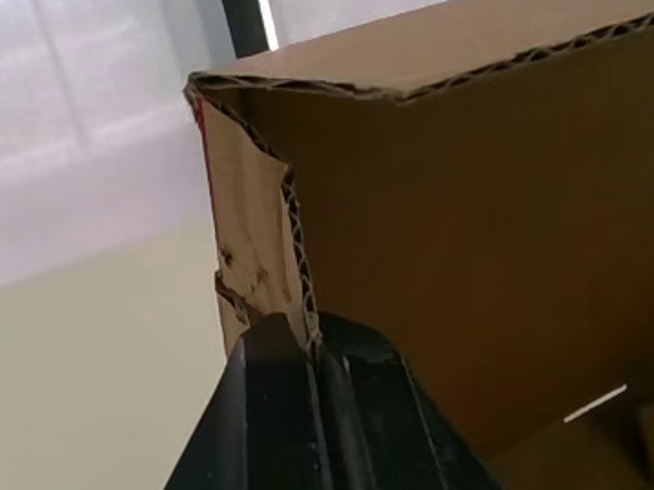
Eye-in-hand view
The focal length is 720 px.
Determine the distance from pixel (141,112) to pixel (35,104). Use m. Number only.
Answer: 0.109
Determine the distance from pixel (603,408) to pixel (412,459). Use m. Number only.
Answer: 0.245
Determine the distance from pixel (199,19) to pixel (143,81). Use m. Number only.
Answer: 0.087
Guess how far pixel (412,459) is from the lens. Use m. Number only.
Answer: 0.066
